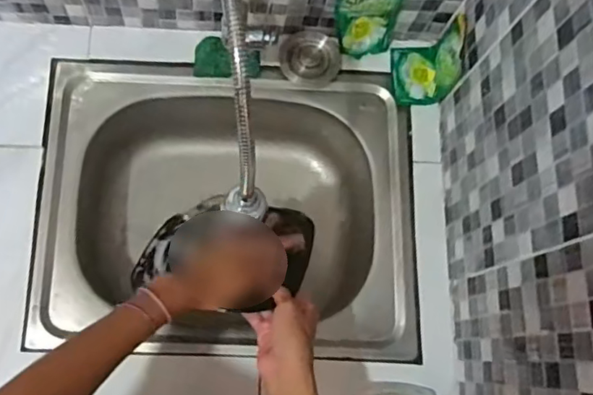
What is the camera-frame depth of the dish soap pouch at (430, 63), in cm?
74.9
